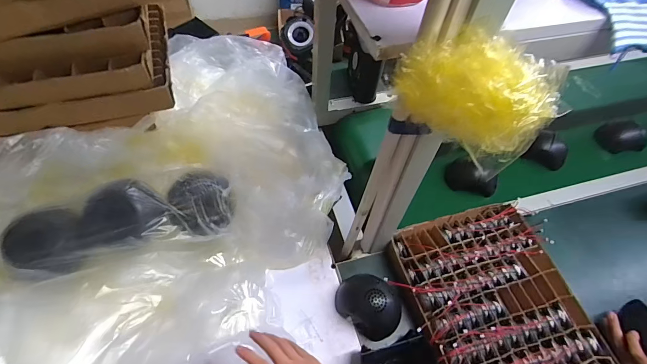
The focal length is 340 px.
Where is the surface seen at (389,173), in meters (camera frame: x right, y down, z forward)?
(0.099, -0.013, 0.520)

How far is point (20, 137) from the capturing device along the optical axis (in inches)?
20.83

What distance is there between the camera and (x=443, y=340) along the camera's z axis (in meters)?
0.64

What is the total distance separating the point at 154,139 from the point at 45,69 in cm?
20.5

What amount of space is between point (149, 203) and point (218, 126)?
21.9 centimetres

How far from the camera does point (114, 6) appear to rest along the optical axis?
21.75 inches

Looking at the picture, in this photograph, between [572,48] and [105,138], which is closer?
[572,48]

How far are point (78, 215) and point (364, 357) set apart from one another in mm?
565

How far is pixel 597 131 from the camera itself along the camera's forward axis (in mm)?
1027

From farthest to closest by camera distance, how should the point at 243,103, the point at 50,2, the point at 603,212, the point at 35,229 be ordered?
the point at 603,212 > the point at 243,103 > the point at 35,229 > the point at 50,2

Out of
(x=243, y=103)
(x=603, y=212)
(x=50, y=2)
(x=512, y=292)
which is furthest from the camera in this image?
(x=603, y=212)

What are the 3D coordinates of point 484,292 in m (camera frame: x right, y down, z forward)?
(0.324, 0.223, 0.696)

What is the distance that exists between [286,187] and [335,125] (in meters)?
0.43

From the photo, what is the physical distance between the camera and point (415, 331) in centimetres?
63.6

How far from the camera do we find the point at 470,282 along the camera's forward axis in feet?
2.29

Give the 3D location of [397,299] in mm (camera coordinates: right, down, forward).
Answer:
(147, 232, 680)

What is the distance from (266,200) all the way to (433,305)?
39.2 cm

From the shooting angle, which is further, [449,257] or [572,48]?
[449,257]

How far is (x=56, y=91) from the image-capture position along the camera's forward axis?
0.57 m

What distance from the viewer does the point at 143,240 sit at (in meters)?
0.61

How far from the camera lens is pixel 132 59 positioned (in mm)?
594

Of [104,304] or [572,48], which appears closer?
[572,48]

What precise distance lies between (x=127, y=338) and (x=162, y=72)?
0.47 m
